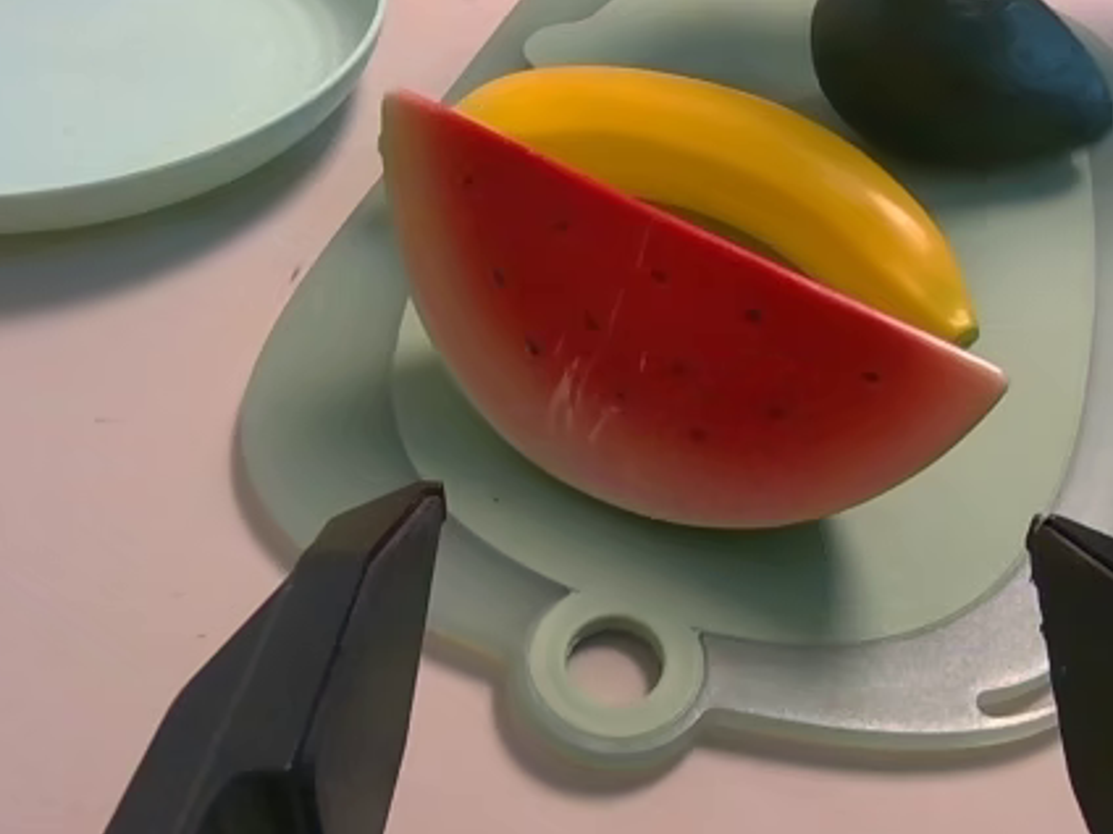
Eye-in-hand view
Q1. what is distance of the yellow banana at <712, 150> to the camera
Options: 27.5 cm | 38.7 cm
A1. 27.5 cm

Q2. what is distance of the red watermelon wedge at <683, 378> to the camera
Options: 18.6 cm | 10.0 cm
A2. 18.6 cm

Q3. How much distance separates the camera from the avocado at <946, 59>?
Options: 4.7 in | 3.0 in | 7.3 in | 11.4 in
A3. 11.4 in

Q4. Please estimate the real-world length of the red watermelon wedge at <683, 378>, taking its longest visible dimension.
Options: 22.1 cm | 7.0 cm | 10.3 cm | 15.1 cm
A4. 10.3 cm

